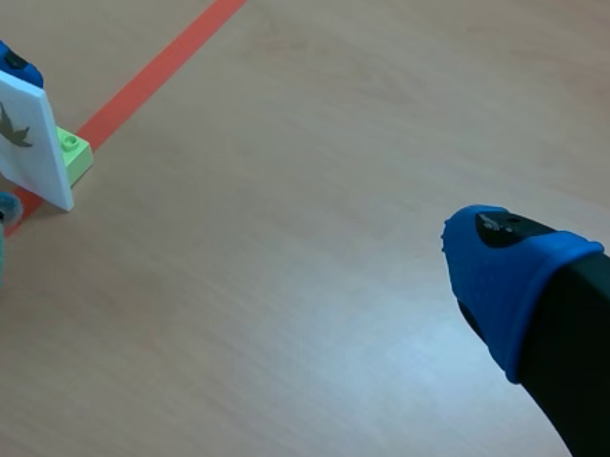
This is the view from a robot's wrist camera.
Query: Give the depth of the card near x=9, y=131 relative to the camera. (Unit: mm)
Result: The card near x=9, y=131 lies at roughly 277 millimetres from the camera.
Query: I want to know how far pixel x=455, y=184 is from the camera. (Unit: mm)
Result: Pixel x=455, y=184 is at a depth of 383 millimetres.
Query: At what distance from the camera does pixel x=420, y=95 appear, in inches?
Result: The z-distance from the camera to pixel x=420, y=95 is 16.6 inches.
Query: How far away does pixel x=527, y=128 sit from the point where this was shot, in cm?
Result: Along the camera's viewing axis, pixel x=527, y=128 is 42.0 centimetres out.
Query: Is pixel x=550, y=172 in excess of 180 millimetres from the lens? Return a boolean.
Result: true
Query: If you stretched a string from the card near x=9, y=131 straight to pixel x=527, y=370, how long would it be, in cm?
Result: The real-world distance between the card near x=9, y=131 and pixel x=527, y=370 is approximately 27.7 centimetres.
